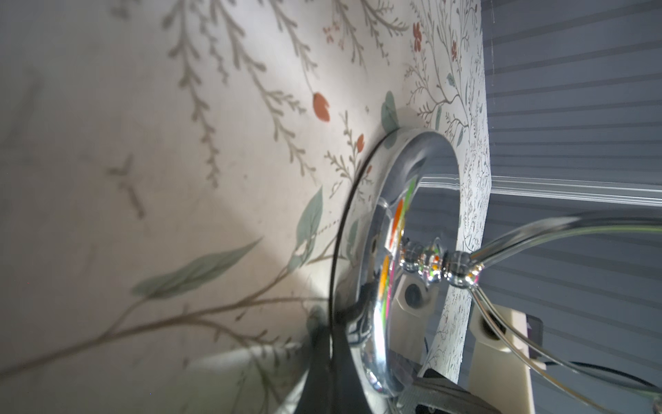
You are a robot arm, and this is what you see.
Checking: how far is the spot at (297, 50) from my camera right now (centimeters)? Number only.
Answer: 6.8
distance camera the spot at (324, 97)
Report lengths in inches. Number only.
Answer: 3.1
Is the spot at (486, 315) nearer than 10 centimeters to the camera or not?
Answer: nope
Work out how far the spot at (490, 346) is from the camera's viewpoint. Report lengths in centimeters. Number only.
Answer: 19.2
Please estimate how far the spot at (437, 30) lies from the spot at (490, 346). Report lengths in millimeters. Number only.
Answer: 231
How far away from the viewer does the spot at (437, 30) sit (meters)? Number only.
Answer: 0.159
